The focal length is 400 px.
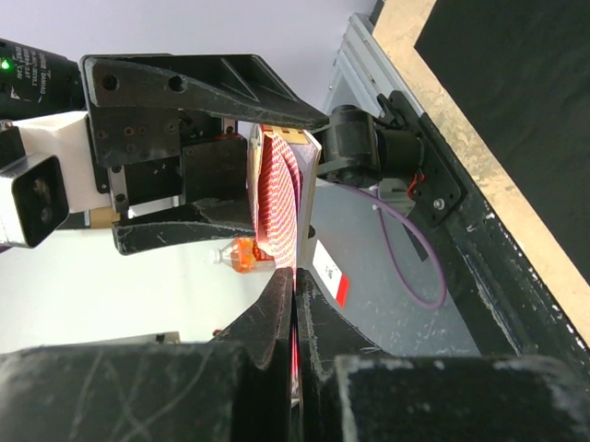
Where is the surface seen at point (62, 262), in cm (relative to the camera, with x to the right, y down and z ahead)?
(-150.1, 27.1, 257.5)

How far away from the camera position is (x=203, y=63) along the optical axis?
23.5cm

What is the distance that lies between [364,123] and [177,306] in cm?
241.0

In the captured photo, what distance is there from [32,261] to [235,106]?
2.862 meters

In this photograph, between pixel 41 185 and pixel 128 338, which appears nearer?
pixel 41 185

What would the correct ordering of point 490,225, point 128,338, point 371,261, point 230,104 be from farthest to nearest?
point 128,338
point 371,261
point 490,225
point 230,104

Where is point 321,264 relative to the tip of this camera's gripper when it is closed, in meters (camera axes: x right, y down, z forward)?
(0.055, 0.062, 0.678)

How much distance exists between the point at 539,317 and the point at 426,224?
0.178m

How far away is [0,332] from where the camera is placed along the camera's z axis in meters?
2.291

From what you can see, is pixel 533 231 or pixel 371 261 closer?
pixel 533 231

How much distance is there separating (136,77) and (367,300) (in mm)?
540

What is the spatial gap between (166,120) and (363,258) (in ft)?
1.580

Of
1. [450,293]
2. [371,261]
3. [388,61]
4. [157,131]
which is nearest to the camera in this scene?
[157,131]

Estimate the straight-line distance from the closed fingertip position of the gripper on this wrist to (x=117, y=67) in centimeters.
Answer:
14.7

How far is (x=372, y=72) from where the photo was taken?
62.3 centimetres

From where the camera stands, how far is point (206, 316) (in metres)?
2.618

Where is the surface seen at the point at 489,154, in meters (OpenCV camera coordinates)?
(0.208, -0.071, 0.425)

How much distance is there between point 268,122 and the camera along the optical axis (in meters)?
0.212

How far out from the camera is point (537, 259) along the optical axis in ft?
1.235

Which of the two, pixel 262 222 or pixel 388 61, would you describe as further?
pixel 388 61

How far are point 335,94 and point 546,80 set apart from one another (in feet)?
1.393

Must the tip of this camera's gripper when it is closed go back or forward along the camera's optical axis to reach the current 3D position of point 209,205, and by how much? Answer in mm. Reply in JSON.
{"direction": "forward", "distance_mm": 123}

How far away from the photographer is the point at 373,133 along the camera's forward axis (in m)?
0.460

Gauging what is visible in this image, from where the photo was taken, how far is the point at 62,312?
7.948 feet

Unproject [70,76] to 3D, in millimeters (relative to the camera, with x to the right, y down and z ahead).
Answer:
(-151, -97, 270)

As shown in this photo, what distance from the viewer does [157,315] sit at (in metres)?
2.549

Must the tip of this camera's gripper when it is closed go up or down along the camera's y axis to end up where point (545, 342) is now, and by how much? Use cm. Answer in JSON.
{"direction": "down", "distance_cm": 8.5}
